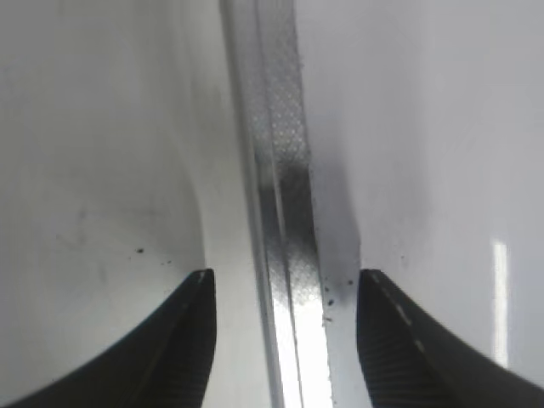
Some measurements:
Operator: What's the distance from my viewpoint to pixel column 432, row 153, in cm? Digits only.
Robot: 12.4
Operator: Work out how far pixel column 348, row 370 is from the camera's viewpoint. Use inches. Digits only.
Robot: 5.3
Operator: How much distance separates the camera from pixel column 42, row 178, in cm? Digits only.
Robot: 11.6
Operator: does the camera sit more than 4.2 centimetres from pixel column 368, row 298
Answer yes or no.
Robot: Yes
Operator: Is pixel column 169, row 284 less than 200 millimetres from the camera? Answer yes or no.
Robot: Yes
